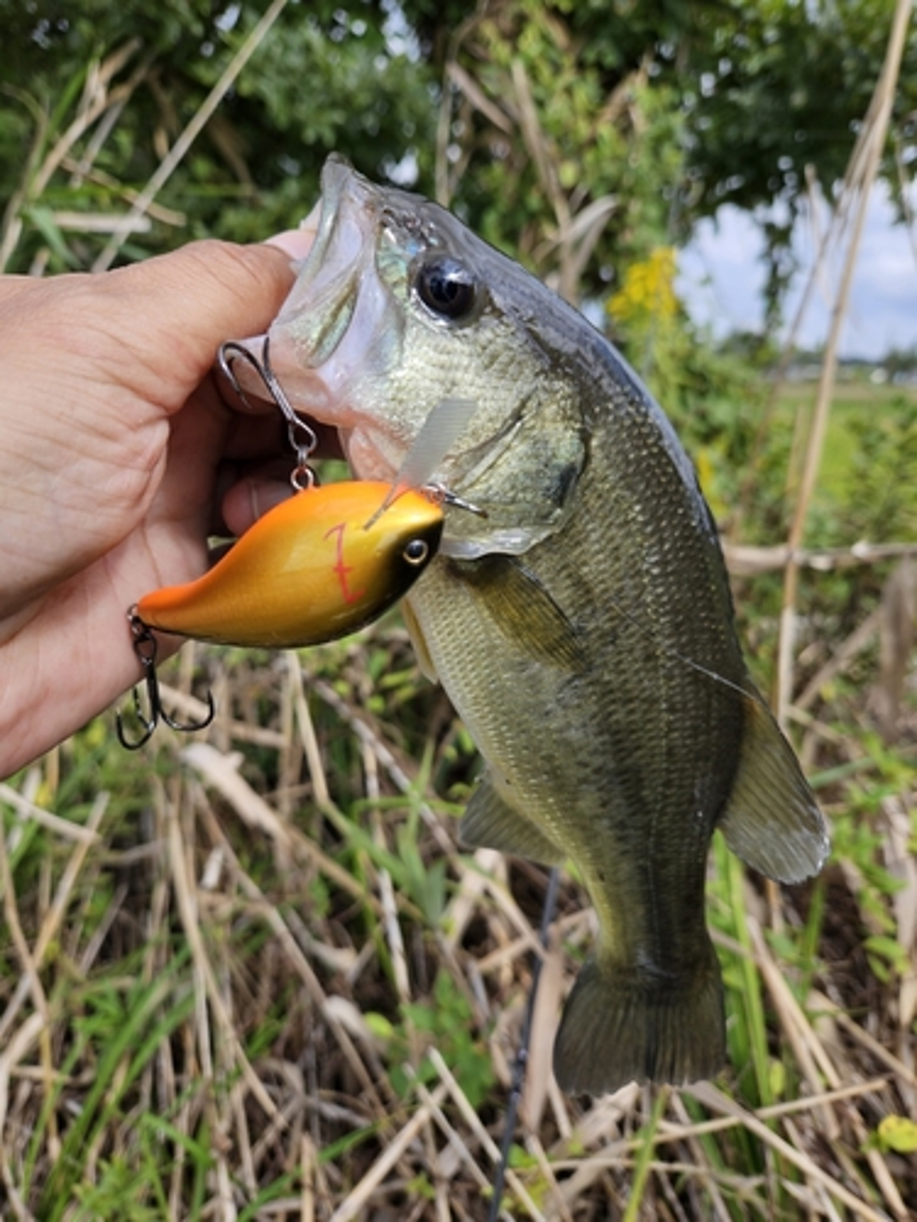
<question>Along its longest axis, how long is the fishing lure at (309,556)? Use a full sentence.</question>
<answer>The object referred to as the fishing lure at (309,556) is roughly 9.3 cm long.</answer>
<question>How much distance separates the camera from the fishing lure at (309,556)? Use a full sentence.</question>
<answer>The scene depth at the fishing lure at (309,556) is 25.0 cm.</answer>
